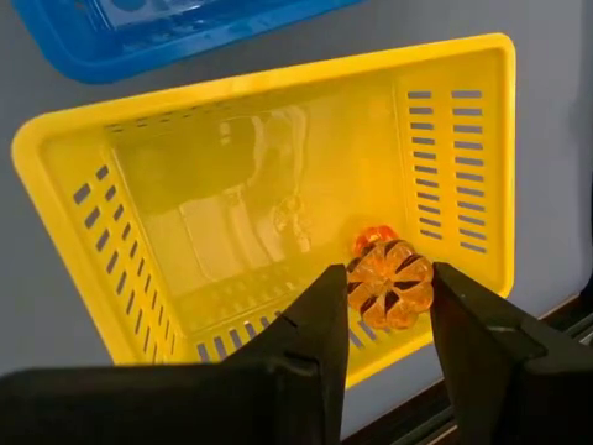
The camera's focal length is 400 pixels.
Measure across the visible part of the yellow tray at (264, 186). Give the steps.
Real size ~ 15.3 cm
Edges: (59, 251), (512, 161)
Size in the image = sqrt((512 - 59)**2 + (251 - 161)**2) = 462 px
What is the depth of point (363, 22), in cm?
17.4
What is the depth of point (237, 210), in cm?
16.9
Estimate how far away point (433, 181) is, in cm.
19.4
